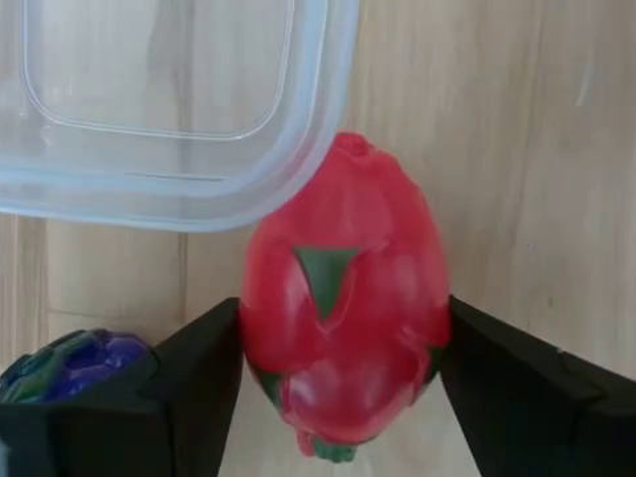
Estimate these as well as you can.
How far am I from the large red fruit at (345, 318), measured at the fingertips? Give it in meters. Digits only.
=> 0.026
